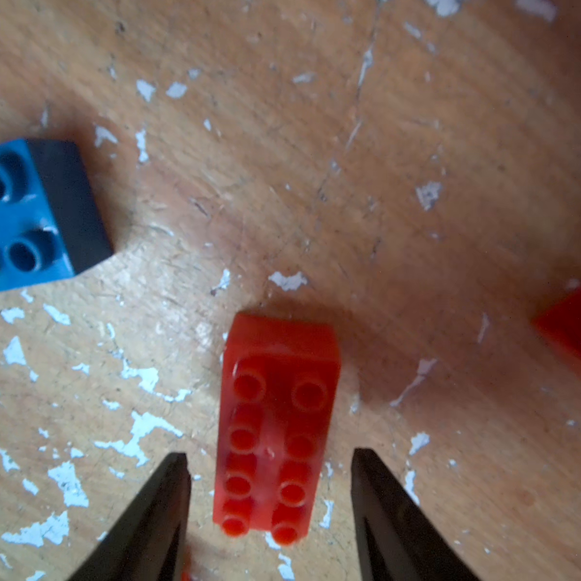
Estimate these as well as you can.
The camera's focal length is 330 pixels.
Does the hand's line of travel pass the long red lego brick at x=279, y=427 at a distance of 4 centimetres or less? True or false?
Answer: true
